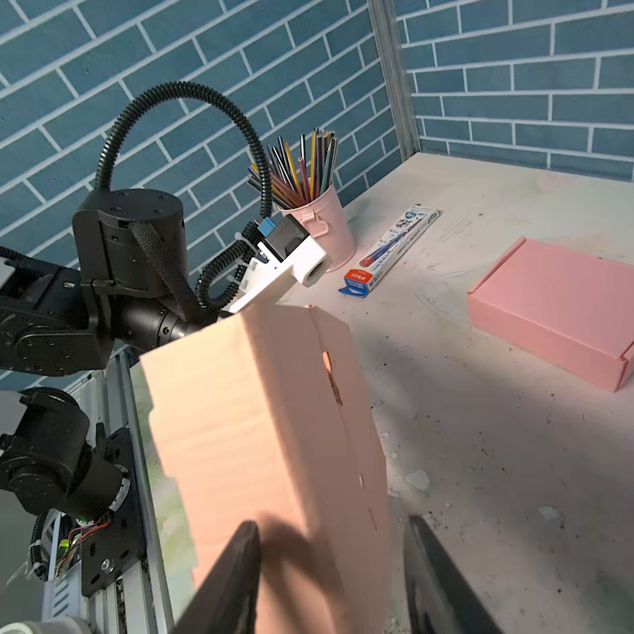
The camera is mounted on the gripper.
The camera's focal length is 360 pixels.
### A vertical line starts at the photo's centre and slides sideways. To reach a side edge without ever crossing the pink box at (x=583, y=309), which way should it slide, right or left?
left

### Does the pink box at (x=583, y=309) come before or after the image centre in a right-to-left scan?
before

